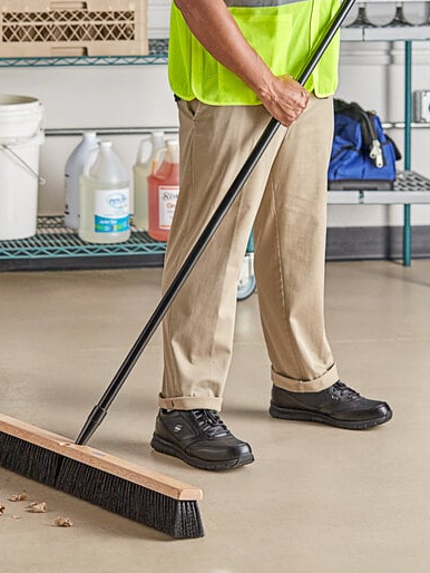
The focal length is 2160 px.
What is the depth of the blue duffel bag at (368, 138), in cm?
689.6
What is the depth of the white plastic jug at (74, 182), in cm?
693.8
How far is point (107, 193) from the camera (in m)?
6.72
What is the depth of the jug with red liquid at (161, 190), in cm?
675.3
